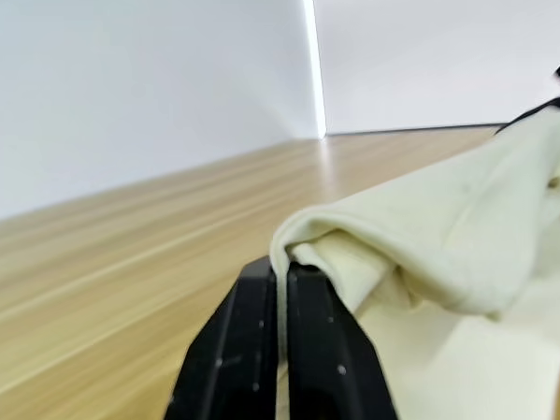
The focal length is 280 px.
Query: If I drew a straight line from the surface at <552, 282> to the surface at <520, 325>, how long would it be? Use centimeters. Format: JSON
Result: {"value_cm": 6.2}
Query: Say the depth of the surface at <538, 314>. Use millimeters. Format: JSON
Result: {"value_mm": 173}
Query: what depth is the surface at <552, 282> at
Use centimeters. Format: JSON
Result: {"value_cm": 19.8}
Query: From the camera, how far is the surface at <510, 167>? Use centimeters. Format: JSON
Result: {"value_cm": 13.6}
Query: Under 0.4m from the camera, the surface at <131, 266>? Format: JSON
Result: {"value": true}
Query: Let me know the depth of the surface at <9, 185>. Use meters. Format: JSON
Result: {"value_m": 0.514}
